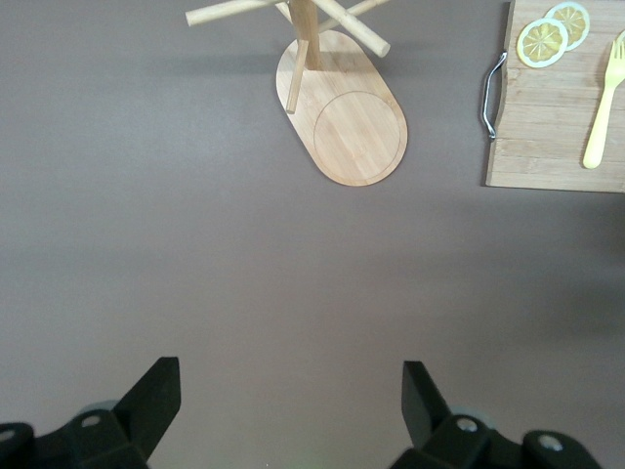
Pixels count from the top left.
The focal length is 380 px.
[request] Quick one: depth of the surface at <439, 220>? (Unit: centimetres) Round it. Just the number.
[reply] 55
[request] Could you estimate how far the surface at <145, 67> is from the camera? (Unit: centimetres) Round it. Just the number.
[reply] 52
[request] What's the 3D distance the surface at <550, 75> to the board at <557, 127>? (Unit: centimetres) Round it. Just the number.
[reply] 7
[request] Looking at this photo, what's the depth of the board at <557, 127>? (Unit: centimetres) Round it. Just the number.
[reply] 50
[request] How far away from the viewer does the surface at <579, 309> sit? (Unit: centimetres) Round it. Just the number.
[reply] 57
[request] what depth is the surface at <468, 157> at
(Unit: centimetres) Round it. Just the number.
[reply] 53
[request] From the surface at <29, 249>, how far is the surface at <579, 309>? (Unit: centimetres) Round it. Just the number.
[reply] 85
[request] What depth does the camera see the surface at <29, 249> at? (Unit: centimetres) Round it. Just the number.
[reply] 58
